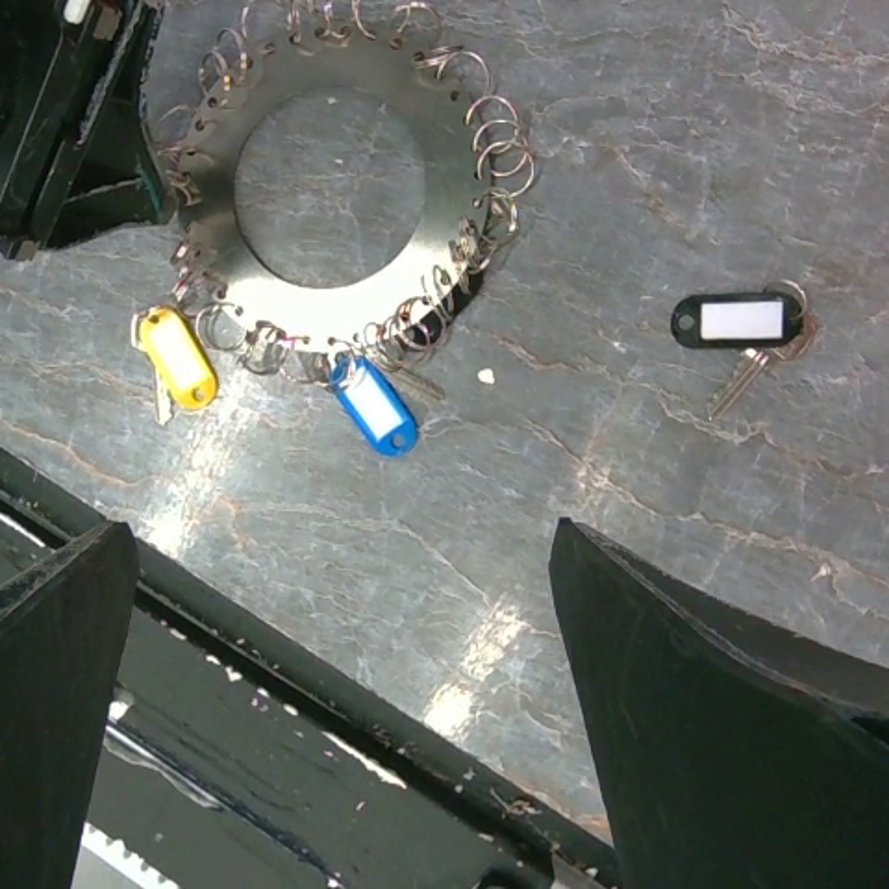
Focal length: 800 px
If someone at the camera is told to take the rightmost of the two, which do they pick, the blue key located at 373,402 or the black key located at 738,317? the black key
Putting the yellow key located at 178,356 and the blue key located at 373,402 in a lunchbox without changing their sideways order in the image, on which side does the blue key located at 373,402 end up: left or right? right
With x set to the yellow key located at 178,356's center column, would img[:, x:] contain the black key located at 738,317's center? yes
